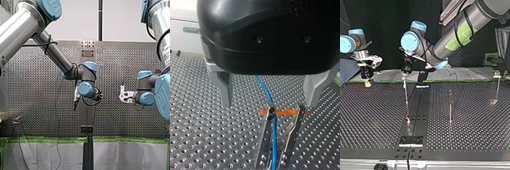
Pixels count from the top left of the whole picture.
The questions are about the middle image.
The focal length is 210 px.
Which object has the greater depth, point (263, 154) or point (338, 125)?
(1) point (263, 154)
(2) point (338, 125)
2
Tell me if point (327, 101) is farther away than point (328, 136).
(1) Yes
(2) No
1
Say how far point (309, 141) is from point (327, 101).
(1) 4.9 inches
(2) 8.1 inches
2
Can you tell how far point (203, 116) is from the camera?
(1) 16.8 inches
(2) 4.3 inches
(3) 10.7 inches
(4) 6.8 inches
1
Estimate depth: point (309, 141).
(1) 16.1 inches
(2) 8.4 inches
1
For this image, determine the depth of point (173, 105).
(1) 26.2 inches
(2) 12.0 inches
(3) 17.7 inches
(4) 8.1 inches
3
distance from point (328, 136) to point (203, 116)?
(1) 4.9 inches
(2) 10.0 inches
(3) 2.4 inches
2
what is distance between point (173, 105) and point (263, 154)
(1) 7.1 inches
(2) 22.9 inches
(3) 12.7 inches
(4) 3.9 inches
3
